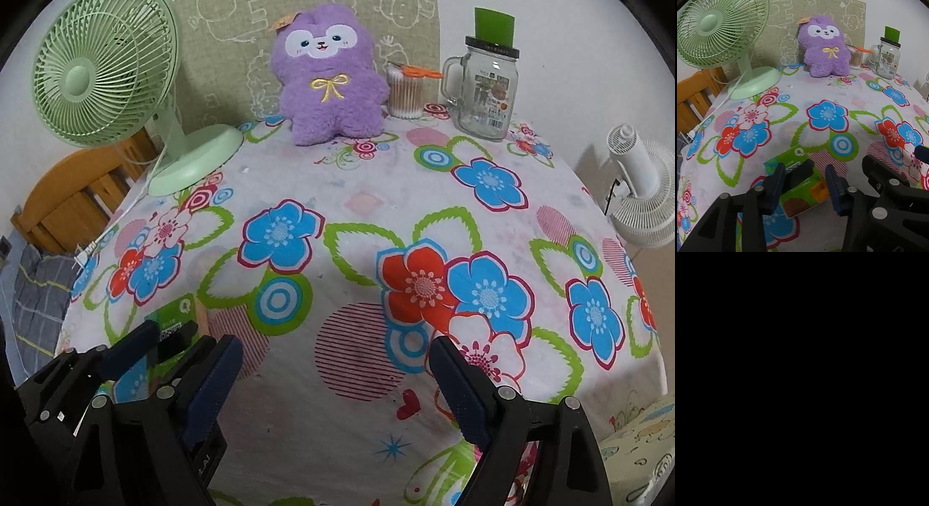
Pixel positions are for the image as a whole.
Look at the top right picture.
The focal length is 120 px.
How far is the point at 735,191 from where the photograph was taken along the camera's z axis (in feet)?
0.416

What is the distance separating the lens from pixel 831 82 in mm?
282

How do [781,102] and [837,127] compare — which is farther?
[781,102]

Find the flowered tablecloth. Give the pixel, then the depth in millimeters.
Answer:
[826,91], 256 millimeters

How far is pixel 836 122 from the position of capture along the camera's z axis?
192mm

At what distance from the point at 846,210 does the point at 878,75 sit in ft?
1.356

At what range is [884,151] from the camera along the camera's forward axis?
0.148 meters

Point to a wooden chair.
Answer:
(677,108)

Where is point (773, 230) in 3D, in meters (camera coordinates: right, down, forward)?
(-0.034, 0.118, 0.094)

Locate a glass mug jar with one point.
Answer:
(888, 56)

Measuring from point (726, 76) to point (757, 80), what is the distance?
228 millimetres

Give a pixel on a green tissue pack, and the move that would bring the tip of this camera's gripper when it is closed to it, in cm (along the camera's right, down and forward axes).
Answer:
[800,186], offset (-0.3, 1.4, -2.1)

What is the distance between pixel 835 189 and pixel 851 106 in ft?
0.599

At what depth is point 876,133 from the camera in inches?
6.65

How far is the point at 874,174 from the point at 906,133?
0.174 meters

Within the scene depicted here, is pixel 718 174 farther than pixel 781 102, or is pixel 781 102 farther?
pixel 781 102

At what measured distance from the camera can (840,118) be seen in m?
0.197

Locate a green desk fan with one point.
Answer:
(715, 33)

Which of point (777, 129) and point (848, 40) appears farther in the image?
point (848, 40)

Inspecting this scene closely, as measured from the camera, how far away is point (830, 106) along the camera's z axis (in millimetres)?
219

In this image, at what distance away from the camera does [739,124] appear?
210 millimetres

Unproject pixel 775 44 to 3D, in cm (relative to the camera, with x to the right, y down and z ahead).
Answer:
(-9.4, -28.2, 33.6)
